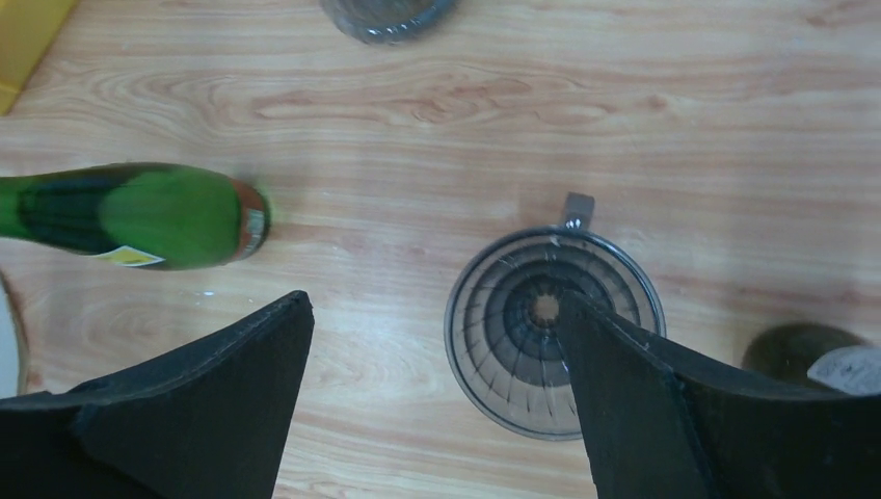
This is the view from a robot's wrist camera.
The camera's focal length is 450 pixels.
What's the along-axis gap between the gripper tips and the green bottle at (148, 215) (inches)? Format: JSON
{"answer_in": 3.2}
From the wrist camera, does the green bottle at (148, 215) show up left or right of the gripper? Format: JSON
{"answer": "left"}
